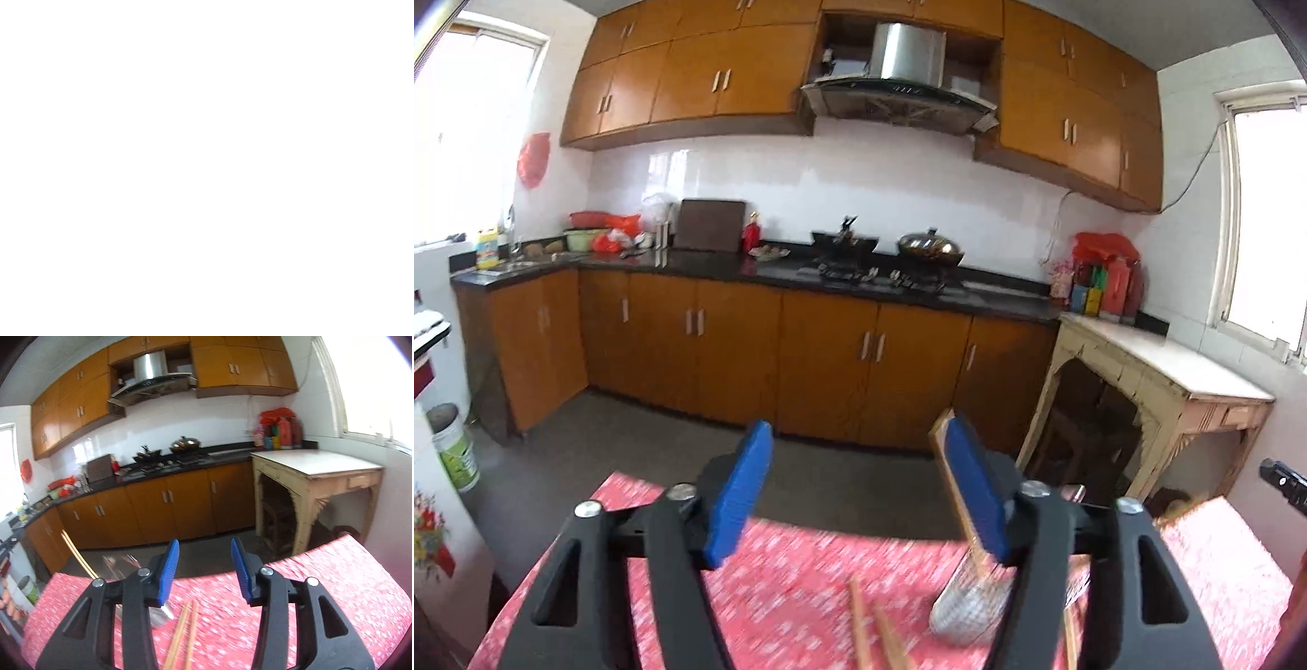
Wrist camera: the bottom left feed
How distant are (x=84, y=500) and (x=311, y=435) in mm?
2478

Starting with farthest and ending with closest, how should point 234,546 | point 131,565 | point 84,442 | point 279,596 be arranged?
point 84,442
point 131,565
point 234,546
point 279,596

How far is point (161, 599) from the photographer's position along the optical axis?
0.213 ft

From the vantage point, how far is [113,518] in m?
1.397

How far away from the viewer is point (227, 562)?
122.5 cm

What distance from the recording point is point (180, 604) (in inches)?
12.81

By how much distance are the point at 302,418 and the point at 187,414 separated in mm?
1320

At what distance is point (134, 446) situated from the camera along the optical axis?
1.675 meters

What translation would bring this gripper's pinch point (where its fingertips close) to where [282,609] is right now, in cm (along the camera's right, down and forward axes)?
(3.2, 0.9, -7.9)

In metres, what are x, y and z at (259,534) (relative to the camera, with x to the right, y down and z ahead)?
(0.526, 0.302, 1.458)

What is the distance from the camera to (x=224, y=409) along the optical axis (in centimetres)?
159.2

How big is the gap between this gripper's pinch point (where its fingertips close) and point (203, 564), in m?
1.216

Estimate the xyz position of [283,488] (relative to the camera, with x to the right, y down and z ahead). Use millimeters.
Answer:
(707, -144, 1320)

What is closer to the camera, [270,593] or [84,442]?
[270,593]

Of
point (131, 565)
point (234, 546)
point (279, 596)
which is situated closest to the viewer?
point (279, 596)

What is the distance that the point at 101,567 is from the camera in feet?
4.213

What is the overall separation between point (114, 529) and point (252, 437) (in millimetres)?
1876

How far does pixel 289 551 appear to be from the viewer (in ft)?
3.824

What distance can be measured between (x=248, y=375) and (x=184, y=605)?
1.771 m

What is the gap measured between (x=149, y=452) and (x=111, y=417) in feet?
2.240

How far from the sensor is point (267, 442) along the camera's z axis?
158.9cm

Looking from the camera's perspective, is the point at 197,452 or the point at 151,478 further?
the point at 197,452

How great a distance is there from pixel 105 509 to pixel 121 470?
21.78 inches

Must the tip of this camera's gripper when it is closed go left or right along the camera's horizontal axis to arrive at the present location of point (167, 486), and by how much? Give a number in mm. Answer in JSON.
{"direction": "left", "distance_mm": 330}

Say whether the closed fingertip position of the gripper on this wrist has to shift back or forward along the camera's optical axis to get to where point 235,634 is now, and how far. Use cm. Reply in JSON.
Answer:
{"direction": "forward", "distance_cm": 10.6}

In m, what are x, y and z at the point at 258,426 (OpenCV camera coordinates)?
(0.642, -0.934, 1.678)

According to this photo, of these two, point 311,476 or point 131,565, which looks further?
point 311,476
